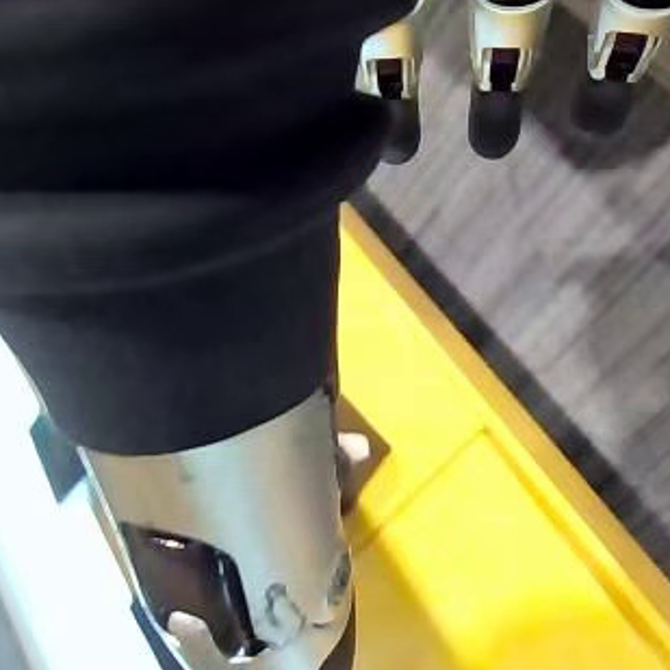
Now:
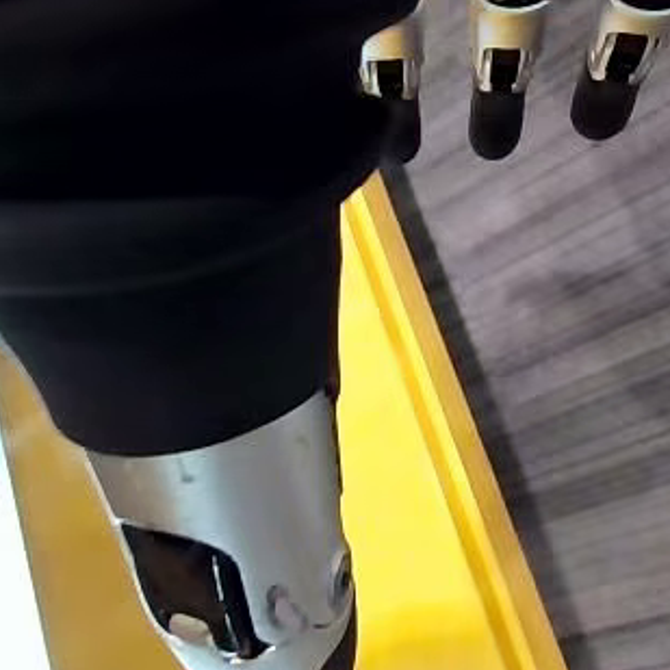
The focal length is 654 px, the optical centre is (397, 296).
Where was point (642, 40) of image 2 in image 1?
on the gripper
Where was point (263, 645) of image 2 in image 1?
on the gripper
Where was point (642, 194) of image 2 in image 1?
out of view
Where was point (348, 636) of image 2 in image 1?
on the gripper
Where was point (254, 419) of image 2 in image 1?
on the gripper
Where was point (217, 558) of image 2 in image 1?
on the gripper
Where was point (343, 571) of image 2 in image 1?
on the gripper
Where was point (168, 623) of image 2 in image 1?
on the gripper
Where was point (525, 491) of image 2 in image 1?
out of view
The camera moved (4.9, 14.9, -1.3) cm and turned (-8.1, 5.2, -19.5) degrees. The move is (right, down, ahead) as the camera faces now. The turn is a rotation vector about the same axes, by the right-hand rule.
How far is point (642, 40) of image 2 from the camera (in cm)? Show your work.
Same point in image 1: it moves with the camera, so can't triangulate
Depth ≈ 15.3 cm
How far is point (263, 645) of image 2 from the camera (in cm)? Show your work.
Same point in image 1: it moves with the camera, so can't triangulate
Depth ≈ 7.1 cm
